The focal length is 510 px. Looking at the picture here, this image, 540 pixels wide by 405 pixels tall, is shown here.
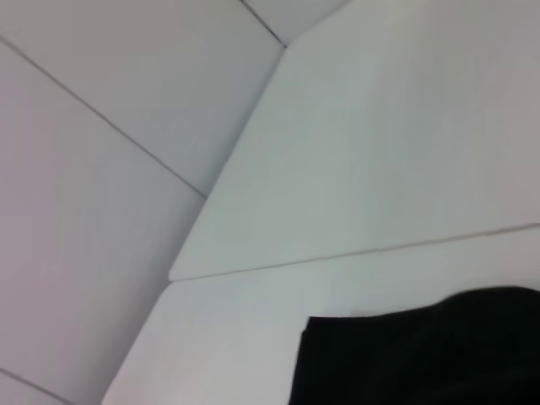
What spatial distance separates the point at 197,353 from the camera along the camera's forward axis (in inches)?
23.77

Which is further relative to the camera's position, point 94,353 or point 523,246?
point 94,353

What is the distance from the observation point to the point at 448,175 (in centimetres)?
47.0

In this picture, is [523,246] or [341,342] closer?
[523,246]

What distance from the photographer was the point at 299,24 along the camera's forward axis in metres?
1.005

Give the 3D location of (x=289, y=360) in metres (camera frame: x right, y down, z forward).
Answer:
(0.014, 0.144, 0.474)

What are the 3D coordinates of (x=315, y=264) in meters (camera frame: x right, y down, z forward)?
(0.042, 0.063, 0.537)

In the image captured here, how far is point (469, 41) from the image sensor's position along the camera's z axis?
58.0 centimetres

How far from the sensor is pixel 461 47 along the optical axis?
1.917 feet

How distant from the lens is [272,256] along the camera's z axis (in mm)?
612

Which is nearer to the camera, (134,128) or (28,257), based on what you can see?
(28,257)

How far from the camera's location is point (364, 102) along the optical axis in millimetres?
675

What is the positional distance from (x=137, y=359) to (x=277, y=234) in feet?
0.898

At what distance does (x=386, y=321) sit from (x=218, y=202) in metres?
0.477

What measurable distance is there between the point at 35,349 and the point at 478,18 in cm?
72.1

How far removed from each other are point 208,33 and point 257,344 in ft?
2.076

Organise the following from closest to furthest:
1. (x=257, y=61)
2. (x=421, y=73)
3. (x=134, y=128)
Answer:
(x=421, y=73) < (x=134, y=128) < (x=257, y=61)

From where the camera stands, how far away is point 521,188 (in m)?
0.401

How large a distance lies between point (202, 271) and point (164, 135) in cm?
27.5

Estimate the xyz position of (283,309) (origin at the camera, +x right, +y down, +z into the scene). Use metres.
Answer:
(0.008, 0.109, 0.531)

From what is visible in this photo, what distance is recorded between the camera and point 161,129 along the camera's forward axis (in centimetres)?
87.4

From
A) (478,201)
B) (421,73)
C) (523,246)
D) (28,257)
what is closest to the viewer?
(523,246)

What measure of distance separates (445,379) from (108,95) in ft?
2.215
